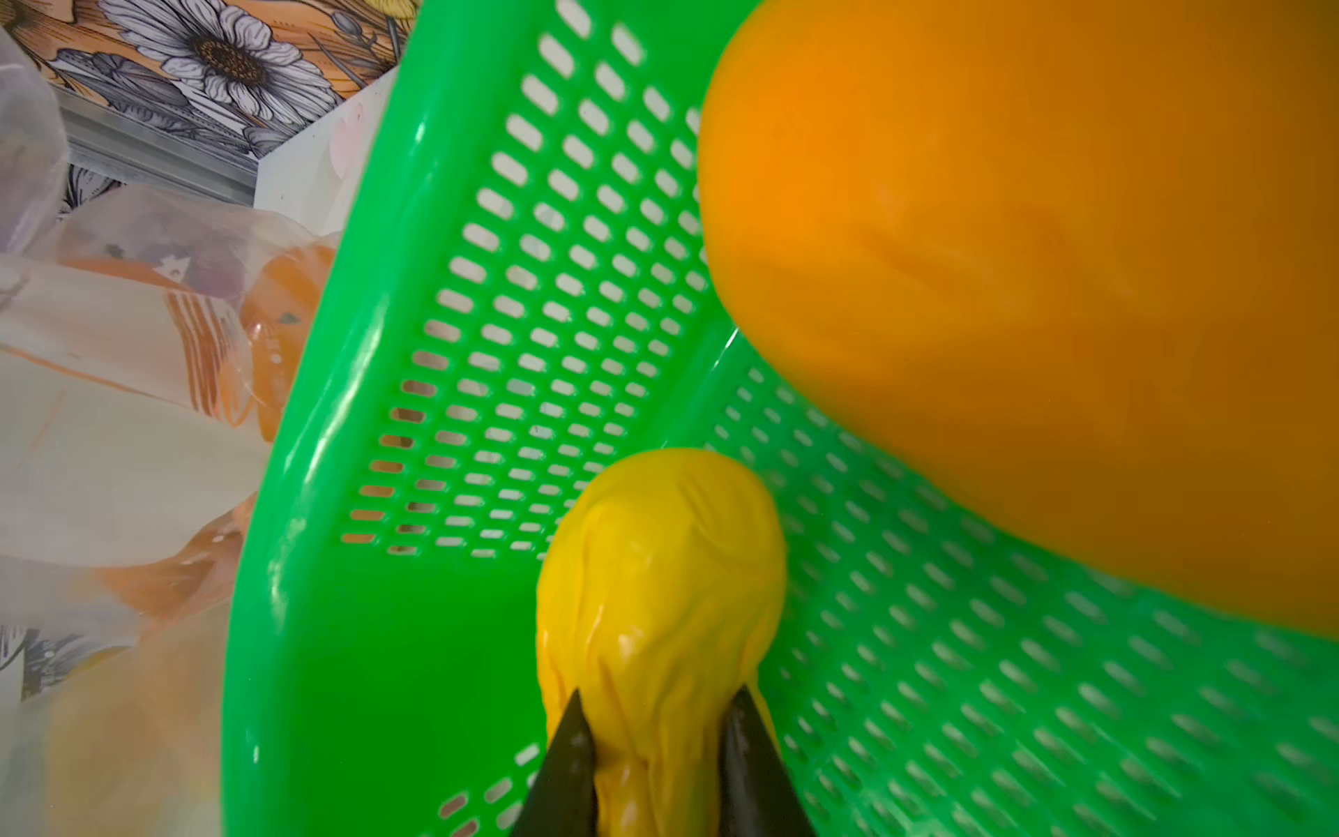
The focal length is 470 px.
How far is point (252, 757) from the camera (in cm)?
11.7
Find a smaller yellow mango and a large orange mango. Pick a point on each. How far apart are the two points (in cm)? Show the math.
Smaller yellow mango: pixel (662, 579), depth: about 7.9 cm
Large orange mango: pixel (1020, 201), depth: about 5.0 cm
Gap in the image plane: about 5.9 cm
Depth gap = 7.9 - 5.0 = 2.9 cm
Distance = sqrt(gap in the image plane^2 + depth gap^2) = sqrt(5.9^2 + 2.9^2) = 6.6 cm
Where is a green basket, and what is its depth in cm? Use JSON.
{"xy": [997, 692], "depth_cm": 10.6}
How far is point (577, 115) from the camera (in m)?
0.099
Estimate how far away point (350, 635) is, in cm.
12.8
